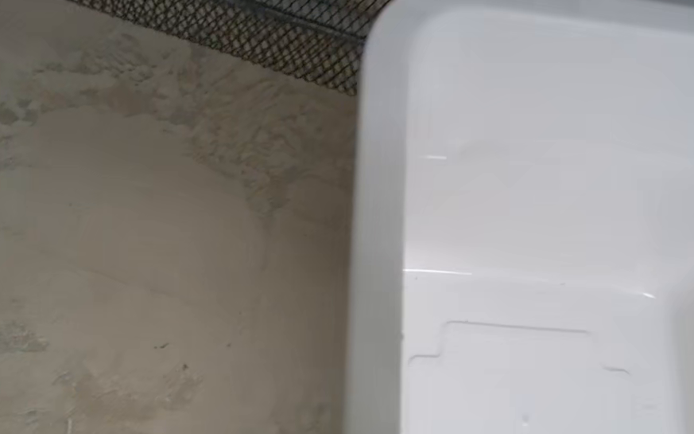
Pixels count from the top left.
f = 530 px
* **sensor-to-surface at [46, 17] distance:** 357 millimeters.
* **the surface at [506, 115] depth estimate:** 205 millimeters.
* **nearest to cam (the surface at [288, 142]|the surface at [493, 201]):** The surface at [493, 201].
* **depth order the surface at [92, 258] vs the surface at [618, 42] - farther:** The surface at [92, 258].
* **the surface at [70, 103] camera depth:** 335 millimeters.
